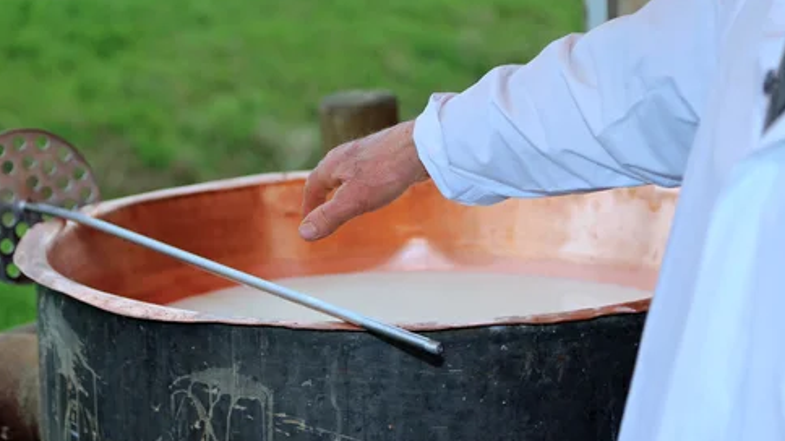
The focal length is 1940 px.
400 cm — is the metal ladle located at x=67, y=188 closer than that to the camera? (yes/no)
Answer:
yes
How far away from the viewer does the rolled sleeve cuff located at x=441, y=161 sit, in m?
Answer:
2.031 m
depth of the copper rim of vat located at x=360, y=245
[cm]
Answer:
272.7 cm
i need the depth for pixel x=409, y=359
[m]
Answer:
2.017 m
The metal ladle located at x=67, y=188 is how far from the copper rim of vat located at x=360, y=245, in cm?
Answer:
42.8 cm
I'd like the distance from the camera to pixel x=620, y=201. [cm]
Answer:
263.1 cm
